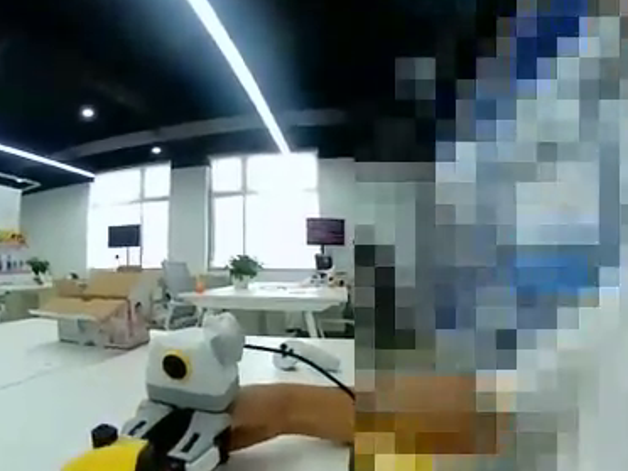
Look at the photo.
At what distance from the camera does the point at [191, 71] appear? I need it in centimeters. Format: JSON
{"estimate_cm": 332.8}

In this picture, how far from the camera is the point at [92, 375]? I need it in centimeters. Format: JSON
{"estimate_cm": 53.0}

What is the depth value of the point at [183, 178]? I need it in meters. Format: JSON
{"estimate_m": 5.349}

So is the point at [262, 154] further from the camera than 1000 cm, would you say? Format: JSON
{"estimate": false}

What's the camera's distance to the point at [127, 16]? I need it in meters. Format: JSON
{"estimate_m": 2.238}

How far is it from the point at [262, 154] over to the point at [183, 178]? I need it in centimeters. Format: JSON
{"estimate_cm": 132.6}

